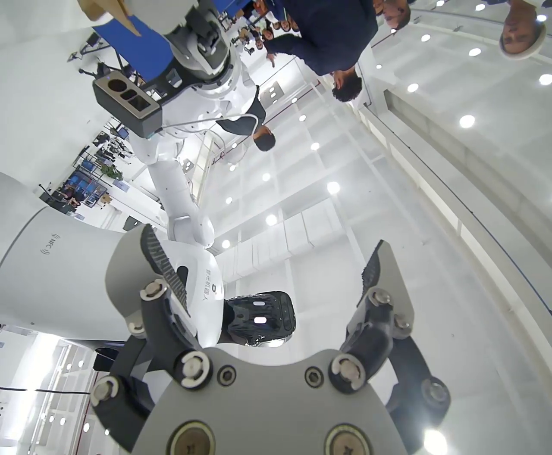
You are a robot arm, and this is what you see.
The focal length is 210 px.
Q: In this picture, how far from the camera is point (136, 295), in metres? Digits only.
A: 0.081
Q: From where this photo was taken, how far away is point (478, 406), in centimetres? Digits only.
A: 221.8
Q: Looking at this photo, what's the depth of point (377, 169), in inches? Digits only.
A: 195.3
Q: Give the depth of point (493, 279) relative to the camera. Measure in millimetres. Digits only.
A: 2865
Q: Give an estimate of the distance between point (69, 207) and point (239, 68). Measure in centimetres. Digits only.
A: 717.9
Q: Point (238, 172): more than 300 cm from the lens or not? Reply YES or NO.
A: YES
